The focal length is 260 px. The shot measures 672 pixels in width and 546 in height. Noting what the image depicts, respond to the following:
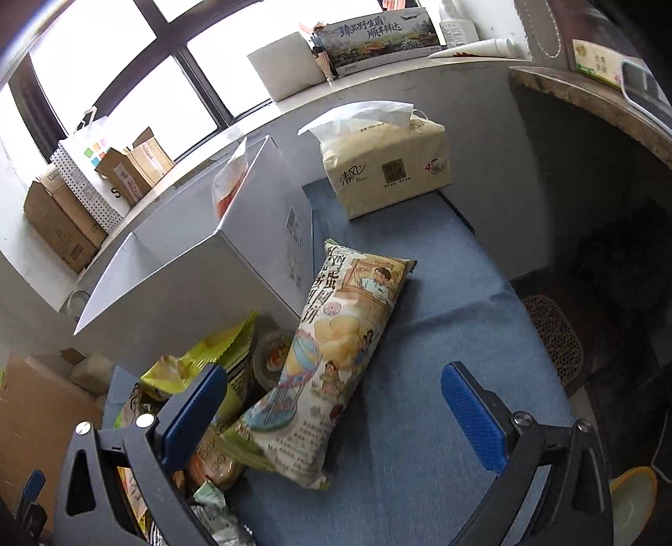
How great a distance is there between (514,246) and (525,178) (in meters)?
0.198

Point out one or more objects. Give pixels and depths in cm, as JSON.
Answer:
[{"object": "tissue pack", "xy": [387, 164], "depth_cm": 23.7}, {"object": "white box", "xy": [202, 277], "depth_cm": 14.5}, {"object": "tabletop", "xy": [441, 336], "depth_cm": 16.6}, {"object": "long puffy illustrated chip bag", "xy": [332, 361], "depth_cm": 14.0}]

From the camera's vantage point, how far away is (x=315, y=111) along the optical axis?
30.7 cm

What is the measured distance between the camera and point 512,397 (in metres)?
0.120

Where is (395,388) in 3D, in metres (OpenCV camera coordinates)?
(0.043, 0.065, 0.158)

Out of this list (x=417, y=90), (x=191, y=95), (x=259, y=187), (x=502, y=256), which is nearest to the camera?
(x=259, y=187)

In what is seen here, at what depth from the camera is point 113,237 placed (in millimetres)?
453

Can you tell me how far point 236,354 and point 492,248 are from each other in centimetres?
60.5

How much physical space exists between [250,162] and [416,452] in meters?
0.329

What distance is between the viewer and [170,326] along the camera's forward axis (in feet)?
0.592

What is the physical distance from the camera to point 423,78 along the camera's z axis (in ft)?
0.881

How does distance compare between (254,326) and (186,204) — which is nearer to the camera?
(254,326)

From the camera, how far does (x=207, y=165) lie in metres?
0.344

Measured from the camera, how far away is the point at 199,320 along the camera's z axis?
0.177m

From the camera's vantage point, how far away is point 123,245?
309 millimetres

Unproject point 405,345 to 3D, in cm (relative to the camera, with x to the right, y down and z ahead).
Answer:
(5.2, 3.9, 17.4)

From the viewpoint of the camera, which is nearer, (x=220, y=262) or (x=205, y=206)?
(x=220, y=262)

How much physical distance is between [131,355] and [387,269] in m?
0.285
